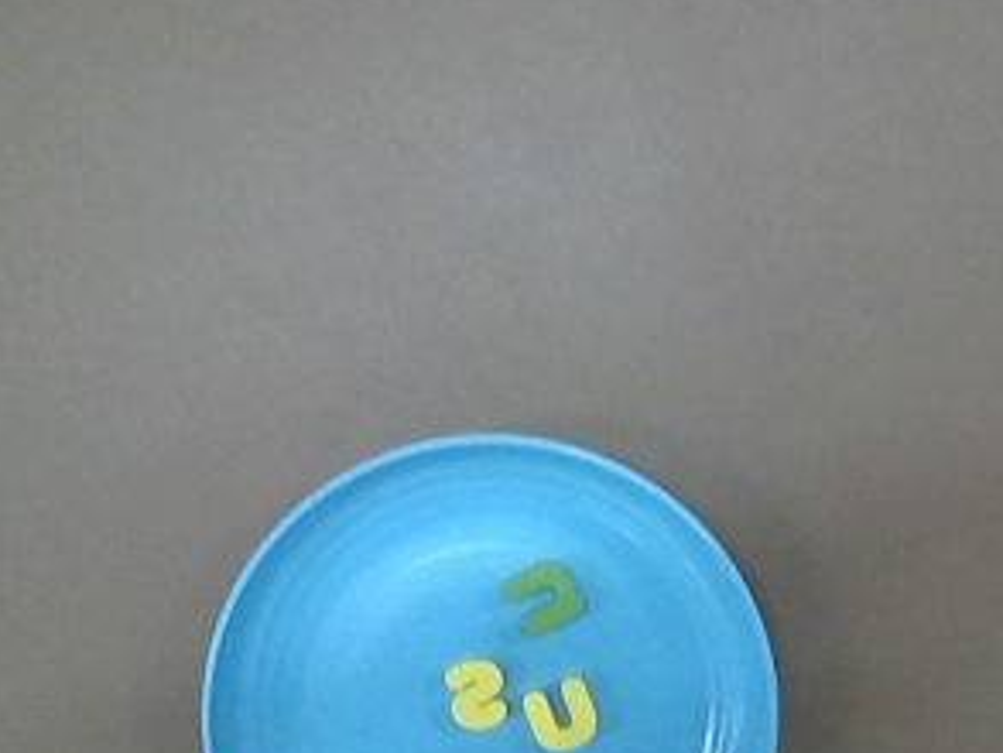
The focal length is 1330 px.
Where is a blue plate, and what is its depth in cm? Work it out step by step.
Pixel: (494, 693)
Opposite edges: (203, 715), (775, 715)
Apparent size = 775 - 203 = 572 px
Real size ≈ 19.7 cm
Depth = focal length * real size / apparent size = 1330 * 19.7 / 572 = 45.8 cm
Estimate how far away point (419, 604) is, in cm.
46.9
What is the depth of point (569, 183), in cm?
46.3
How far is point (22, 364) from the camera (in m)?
0.461
